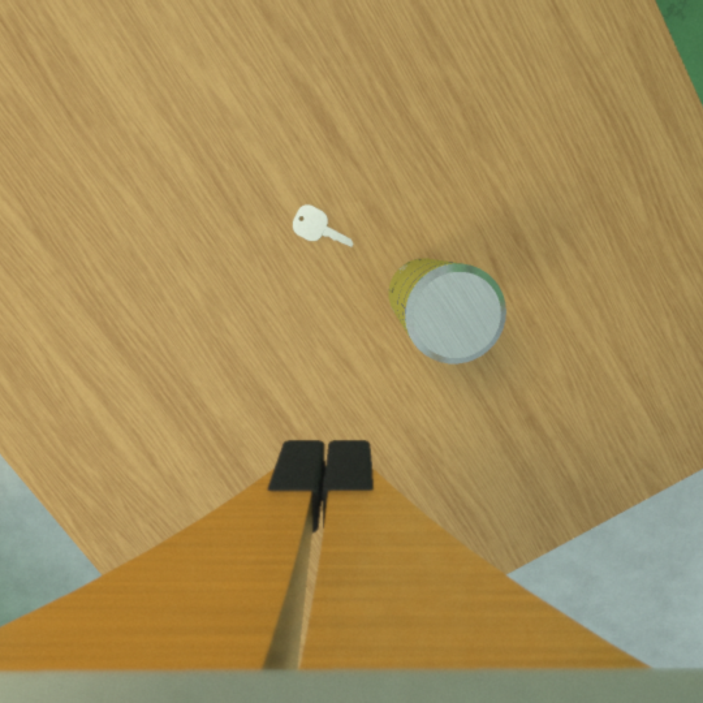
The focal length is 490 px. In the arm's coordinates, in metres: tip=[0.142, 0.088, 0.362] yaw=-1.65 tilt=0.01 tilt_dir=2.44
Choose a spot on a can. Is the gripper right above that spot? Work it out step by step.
Can: at (448, 309)
Where the gripper would land: (345, 311)
Gap right in the image ≈ 0.055 m
Gap up in the image ≈ 0.018 m
Image right, in the arm's axes = (cos(yaw), sin(yaw)) = (cos(-1.65), sin(-1.65)) = (-0.079, -0.997)
Image up, in the arm's axes = (-sin(yaw), cos(yaw)) = (0.997, -0.079)
Move = gap right × image right + gap up × image up = 0.055 × (-0.079, -0.997) + 0.018 × (0.997, -0.079) = (0.014, -0.056) m
Target = tip + move = (0.142, 0.088) + (0.014, -0.056) = (0.156, 0.032) m
Distance to move = √(0.014² + (-0.056)²) = 0.058 m
Lined up (within 0.02 m)? 0.058 ≥ 0.02, so no
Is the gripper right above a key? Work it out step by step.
Key: at (315, 225)
Where the gripper would land: (345, 311)
Gap right in the image ≈ -0.022 m
Gap up in the image ≈ 0.066 m
Image right, in the arm's axes = (cos(yaw), sin(yaw)) = (cos(-1.65), sin(-1.65)) = (-0.079, -0.997)
Image up, in the arm's axes = (-sin(yaw), cos(yaw)) = (0.997, -0.079)
Move = gap right × image right + gap up × image up = -0.022 × (-0.079, -0.997) + 0.066 × (0.997, -0.079) = (0.068, 0.017) m
Target = tip + move = (0.142, 0.088) + (0.068, 0.017) = (0.210, 0.105) m
Distance to move = √(0.068² + 0.017²) = 0.070 m
Lined up (within 0.02 m)? 0.070 ≥ 0.02, so no
